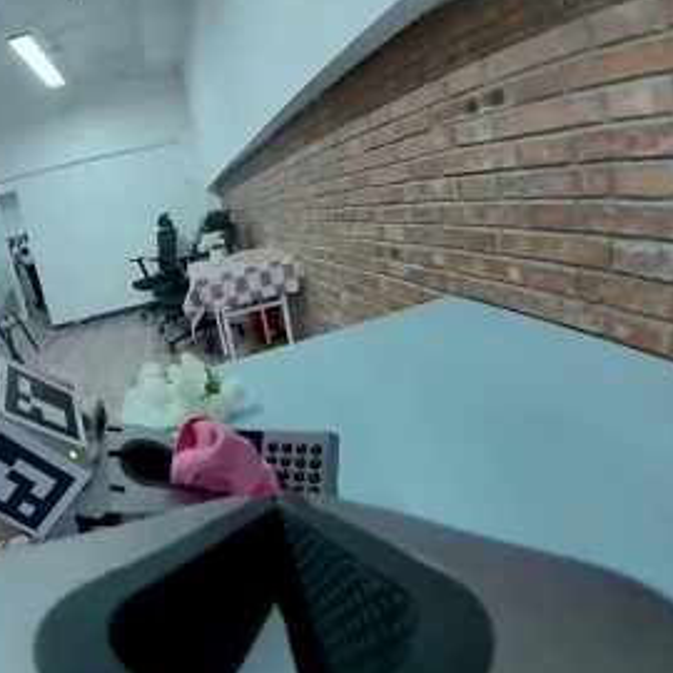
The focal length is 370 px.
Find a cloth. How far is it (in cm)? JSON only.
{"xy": [223, 457], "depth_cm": 25.3}
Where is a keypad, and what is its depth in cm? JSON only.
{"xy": [302, 462], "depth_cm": 30.8}
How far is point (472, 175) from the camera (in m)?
0.760
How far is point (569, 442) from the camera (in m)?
0.360
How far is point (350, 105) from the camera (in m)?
1.161
